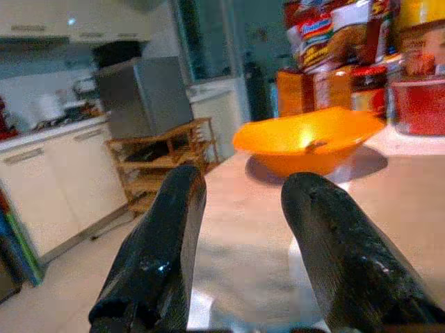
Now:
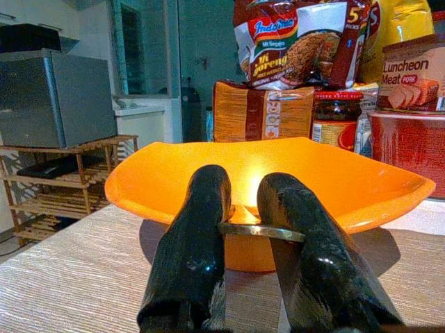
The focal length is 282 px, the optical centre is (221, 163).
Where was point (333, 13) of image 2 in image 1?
[359, 10]
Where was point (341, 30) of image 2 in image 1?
[366, 22]
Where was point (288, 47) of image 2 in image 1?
[328, 39]
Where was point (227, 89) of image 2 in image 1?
[285, 78]
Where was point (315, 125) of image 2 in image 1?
[352, 94]
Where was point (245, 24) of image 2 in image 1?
[294, 27]
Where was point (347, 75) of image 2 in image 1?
[376, 53]
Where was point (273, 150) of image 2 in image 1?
[318, 119]
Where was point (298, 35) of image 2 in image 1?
[334, 30]
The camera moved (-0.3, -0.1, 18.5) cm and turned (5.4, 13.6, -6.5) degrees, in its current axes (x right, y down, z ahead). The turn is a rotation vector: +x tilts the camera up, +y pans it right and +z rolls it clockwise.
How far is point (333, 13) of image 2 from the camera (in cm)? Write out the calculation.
Match in image 1: (359, 10)
Lens distortion: small
Without the rotation = (359, 10) rotated by (-5.4, -13.6, 6.5) degrees = (292, 65)
Shift in y = 65 − 13 = 52 px
Pixels from centre = 65 − 163 = -98 px
Depth = (focal length × move down − pixels from centre × move ahead) / shift = (282 × (-0.1) − (-98) × 18.5) / 52 = (-28.2 − (-1813)) / 52 = 1784.8 / 52 = 34.3 cm
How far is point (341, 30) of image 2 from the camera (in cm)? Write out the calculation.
Match in image 1: (366, 22)
Lens distortion: small
Without the rotation = (366, 22) rotated by (-5.4, -13.6, 6.5) degrees = (297, 76)
Shift in y = 76 − 30 = 46 px
Pixels from centre = 76 − 163 = -87 px
Depth = (focal length × move down − pixels from centre × move ahead) / shift = (282 × (-0.1) − (-87) × 18.5) / 46 = (-28.2 − (-1609.5)) / 46 = 1581.3 / 46 = 34.4 cm
